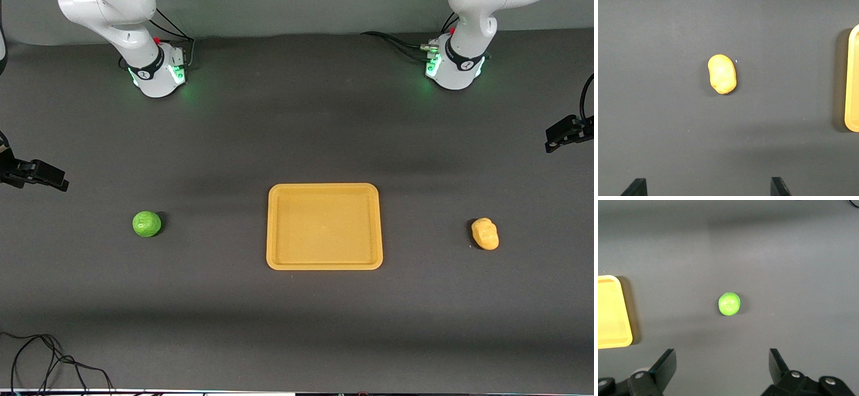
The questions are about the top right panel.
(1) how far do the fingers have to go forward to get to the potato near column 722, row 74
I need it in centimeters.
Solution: 34.7
